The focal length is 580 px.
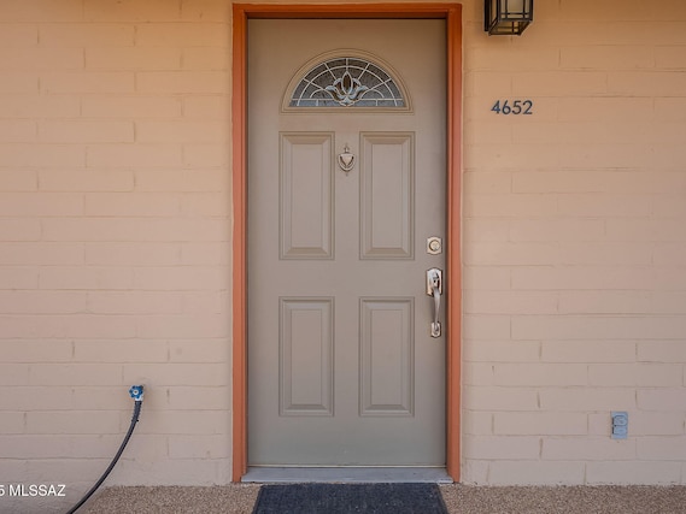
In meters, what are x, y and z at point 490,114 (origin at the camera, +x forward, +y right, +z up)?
(2.91, 0.74, 0.71)

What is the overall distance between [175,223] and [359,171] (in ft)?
3.22

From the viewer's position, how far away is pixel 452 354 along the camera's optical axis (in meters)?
2.98

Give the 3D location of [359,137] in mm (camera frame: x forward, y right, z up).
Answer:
(3064, 89, 628)

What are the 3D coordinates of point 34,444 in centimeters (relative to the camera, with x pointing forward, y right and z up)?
(295, -156, -95)

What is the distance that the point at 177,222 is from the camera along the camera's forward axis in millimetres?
2930

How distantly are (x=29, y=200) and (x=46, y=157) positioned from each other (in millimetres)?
233

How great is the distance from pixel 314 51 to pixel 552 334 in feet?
6.27

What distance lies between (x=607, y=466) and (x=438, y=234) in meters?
1.45

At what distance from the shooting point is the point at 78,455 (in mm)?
2950

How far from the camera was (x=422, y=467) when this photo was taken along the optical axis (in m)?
3.10

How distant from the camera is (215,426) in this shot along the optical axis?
295 centimetres

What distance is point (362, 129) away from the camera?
10.0 feet

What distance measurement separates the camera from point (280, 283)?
310 centimetres

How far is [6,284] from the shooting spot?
9.62ft

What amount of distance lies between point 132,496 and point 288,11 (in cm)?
256

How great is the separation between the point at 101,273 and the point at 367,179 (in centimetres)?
144

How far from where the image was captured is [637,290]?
2932 mm
